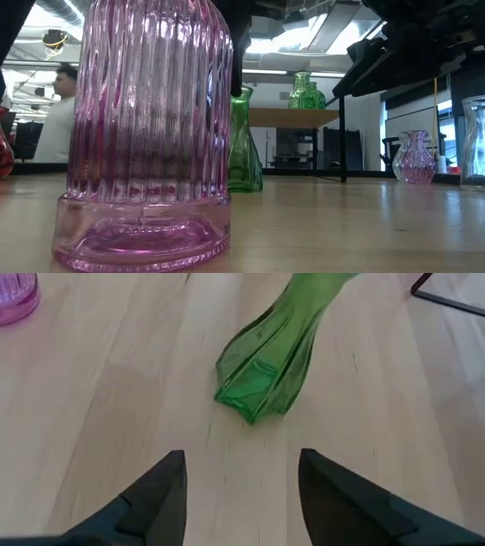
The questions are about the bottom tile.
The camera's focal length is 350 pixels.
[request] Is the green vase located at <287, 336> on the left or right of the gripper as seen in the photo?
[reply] Measured against the claw, the green vase located at <287, 336> lies right.
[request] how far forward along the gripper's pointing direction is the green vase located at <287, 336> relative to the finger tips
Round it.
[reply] Looking down the gripper's axis, the fingertips are behind the green vase located at <287, 336> by 4 in.
